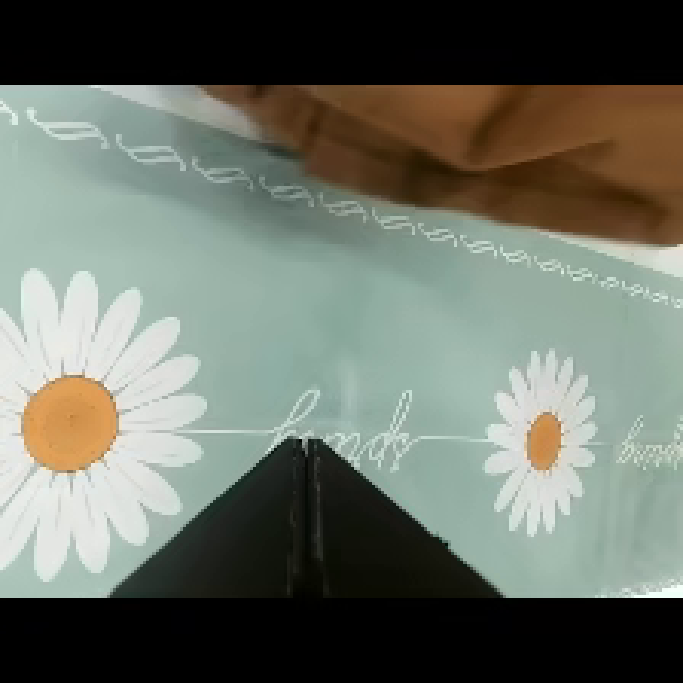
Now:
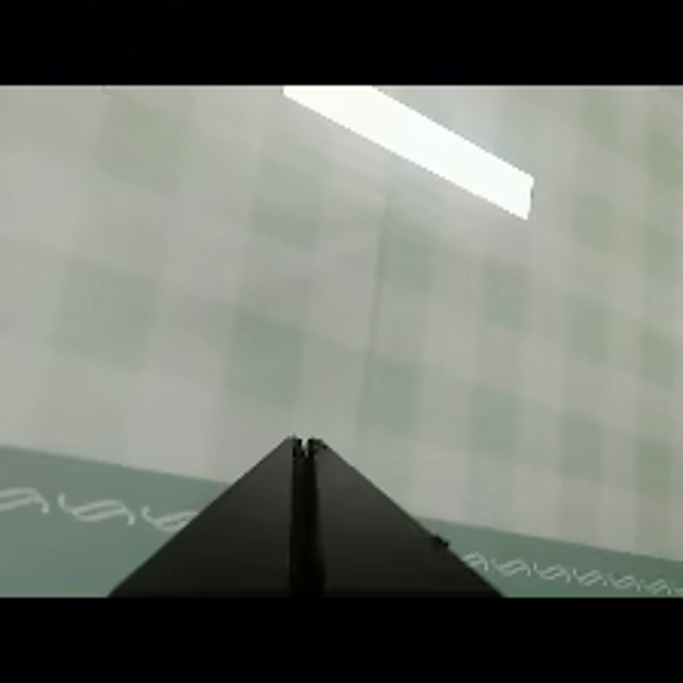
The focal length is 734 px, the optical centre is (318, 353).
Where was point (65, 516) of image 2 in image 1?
out of view
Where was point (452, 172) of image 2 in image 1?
out of view
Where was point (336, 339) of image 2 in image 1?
out of view
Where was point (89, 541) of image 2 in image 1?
out of view
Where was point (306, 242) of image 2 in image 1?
out of view
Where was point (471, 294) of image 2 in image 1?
out of view
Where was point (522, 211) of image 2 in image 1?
out of view
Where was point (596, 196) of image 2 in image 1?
out of view
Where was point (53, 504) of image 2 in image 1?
out of view
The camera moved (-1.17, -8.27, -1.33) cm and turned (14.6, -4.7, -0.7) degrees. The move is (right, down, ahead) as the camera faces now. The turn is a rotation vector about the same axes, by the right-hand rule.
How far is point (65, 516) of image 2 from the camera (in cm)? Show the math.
Same point in image 1: out of view, so can't triangulate
Estimated depth ~ 29.2 cm
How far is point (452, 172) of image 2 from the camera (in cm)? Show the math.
Same point in image 1: out of view, so can't triangulate
Estimated depth ~ 43.9 cm
